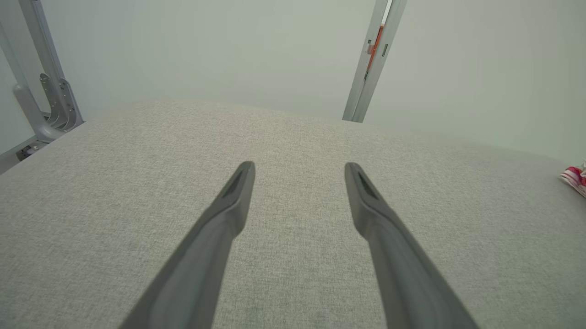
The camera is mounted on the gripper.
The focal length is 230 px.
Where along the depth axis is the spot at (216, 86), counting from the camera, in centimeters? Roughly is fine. About 73 centimeters from the camera.
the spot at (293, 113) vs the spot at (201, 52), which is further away The spot at (201, 52) is further away.
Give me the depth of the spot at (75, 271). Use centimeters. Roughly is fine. 16 centimeters, roughly.
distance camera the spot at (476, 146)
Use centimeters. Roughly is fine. That's 46 centimeters.
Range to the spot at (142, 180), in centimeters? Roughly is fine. That's 24 centimeters.
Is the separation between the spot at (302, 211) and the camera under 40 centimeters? Yes.
